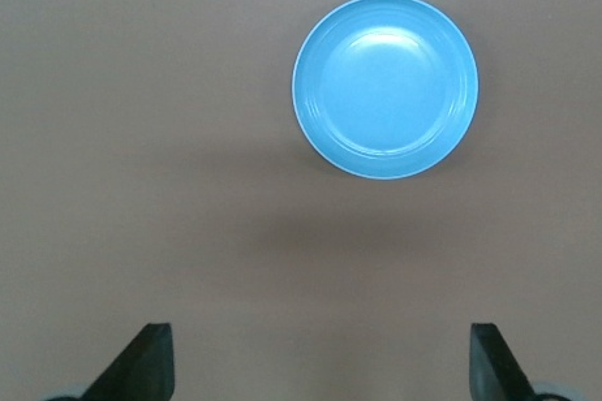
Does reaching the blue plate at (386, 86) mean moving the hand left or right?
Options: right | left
right
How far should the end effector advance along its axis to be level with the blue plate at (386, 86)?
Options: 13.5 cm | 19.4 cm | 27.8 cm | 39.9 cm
39.9 cm
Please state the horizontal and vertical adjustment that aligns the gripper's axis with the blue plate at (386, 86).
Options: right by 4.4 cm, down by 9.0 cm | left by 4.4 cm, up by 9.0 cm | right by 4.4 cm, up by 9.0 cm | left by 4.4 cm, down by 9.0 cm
right by 4.4 cm, up by 9.0 cm
